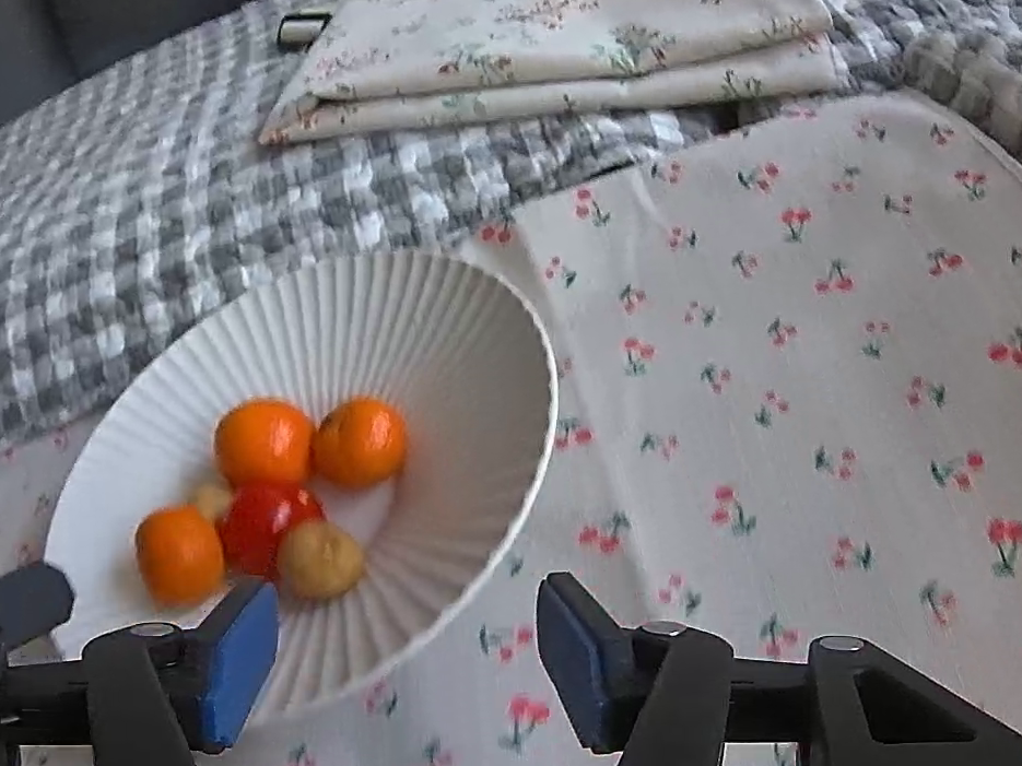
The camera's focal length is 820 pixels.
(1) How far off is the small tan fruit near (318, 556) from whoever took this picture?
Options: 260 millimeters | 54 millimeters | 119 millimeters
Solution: 260 millimeters
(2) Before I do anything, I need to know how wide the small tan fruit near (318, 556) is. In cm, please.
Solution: 2.9 centimeters
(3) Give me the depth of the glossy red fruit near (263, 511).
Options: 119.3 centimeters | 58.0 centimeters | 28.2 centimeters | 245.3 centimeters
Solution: 28.2 centimeters
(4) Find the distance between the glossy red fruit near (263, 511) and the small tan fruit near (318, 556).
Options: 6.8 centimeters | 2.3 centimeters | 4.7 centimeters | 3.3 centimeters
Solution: 3.3 centimeters
